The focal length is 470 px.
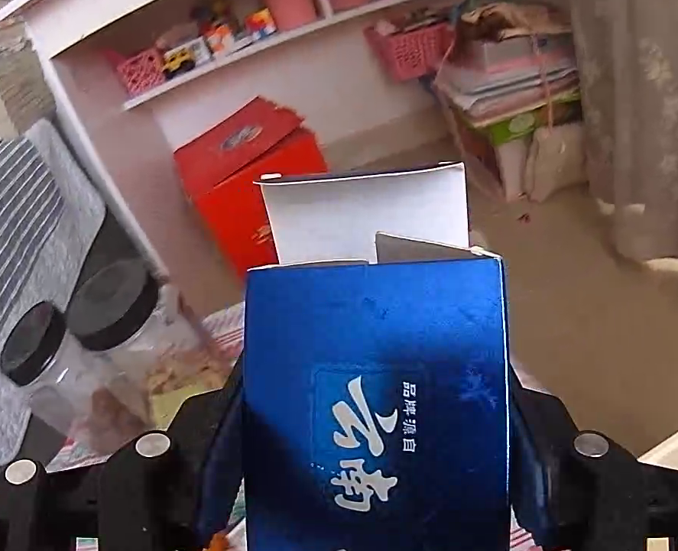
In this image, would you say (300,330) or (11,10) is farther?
(11,10)

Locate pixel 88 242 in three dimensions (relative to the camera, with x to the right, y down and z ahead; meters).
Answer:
(-0.564, -0.063, 0.950)

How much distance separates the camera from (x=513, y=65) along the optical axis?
2.513ft

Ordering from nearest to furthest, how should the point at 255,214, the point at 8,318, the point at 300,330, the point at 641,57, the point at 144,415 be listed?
the point at 300,330 < the point at 144,415 < the point at 641,57 < the point at 8,318 < the point at 255,214

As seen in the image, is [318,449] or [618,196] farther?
[618,196]

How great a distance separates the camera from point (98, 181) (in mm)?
1072

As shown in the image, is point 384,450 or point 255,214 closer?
point 384,450

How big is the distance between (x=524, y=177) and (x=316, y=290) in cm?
93.9

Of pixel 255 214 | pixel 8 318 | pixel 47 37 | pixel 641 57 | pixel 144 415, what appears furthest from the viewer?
pixel 255 214

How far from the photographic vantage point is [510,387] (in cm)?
8.9

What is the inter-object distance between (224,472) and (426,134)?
49.36 inches

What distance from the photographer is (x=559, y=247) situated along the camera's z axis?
0.815 meters

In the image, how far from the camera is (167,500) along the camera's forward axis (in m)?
0.069

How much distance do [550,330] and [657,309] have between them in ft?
0.612

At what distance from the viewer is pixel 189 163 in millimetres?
941

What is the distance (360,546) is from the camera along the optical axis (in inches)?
3.21

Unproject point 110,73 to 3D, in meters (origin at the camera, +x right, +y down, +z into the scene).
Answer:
(-0.494, -0.414, 0.850)

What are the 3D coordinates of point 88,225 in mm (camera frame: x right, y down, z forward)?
(-575, -104, 966)

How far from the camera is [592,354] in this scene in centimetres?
63.9

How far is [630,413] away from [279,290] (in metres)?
0.640

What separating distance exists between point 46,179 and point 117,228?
29.5 centimetres

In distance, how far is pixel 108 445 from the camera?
443 millimetres

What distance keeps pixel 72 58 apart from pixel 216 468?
867 millimetres
